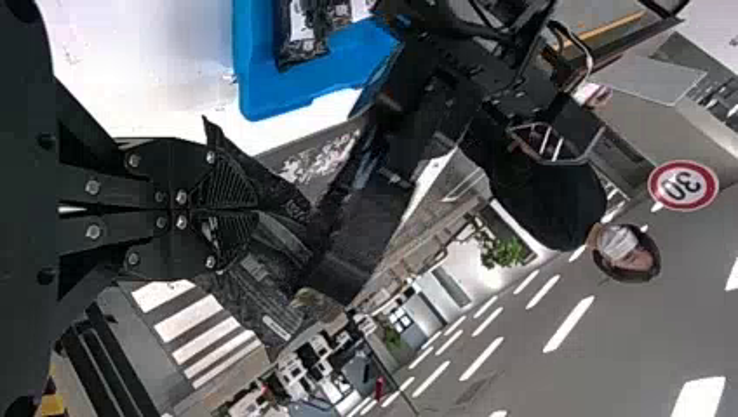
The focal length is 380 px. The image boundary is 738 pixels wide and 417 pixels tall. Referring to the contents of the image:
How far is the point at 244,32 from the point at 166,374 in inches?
176.84

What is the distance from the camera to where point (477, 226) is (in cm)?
838.5

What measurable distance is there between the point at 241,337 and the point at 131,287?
9.525ft

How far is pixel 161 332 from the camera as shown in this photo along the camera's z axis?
118.49 inches

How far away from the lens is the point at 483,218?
27.535 ft

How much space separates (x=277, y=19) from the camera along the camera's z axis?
489 millimetres

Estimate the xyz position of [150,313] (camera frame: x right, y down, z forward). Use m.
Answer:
(-1.575, 0.754, 2.642)

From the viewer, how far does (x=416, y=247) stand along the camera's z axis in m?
7.507

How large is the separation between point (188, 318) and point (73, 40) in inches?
129.94

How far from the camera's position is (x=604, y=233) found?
53.45 inches

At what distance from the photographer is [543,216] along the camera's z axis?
4.645 ft

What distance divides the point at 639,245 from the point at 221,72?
1.441 m

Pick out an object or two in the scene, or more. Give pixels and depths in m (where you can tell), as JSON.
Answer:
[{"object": "packet", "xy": [261, 291]}, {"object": "blue tray", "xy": [261, 92], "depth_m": 0.520}]

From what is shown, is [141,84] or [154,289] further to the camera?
[154,289]

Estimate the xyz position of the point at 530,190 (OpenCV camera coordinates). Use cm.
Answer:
(58.3, -6.3, 141.1)

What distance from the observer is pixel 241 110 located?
491mm

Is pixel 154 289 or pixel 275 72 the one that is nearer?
pixel 275 72

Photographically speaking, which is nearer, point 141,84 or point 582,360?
point 141,84
